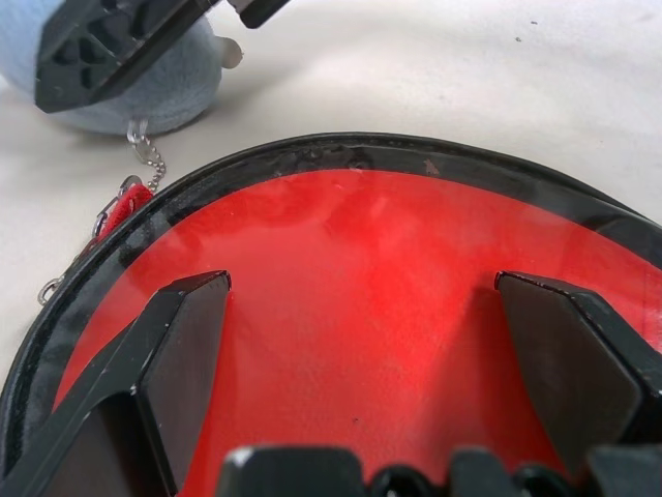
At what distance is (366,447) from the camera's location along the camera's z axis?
0.088m

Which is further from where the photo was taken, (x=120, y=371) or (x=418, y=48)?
(x=418, y=48)

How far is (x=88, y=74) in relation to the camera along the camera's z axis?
117mm

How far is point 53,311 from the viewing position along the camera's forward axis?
0.320ft

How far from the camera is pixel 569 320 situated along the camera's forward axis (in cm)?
7.4

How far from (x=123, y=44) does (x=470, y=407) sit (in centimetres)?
12.9

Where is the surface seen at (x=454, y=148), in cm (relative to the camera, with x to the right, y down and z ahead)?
(4.2, -3.5, 13.9)

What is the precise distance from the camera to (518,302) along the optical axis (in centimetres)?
9.8

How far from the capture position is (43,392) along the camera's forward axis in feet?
0.285

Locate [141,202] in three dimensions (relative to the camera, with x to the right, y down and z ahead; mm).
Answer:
(-60, -15, 129)

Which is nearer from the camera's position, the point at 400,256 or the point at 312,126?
the point at 400,256

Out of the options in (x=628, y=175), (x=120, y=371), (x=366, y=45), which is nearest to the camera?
(x=120, y=371)

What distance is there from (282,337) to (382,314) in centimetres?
2.6

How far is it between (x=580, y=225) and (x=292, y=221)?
8.7cm

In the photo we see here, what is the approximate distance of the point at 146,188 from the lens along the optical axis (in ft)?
0.447

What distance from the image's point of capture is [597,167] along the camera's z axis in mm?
156

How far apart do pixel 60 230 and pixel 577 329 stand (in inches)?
5.85

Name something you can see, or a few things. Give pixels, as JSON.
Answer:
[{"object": "thin chain", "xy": [150, 155]}]
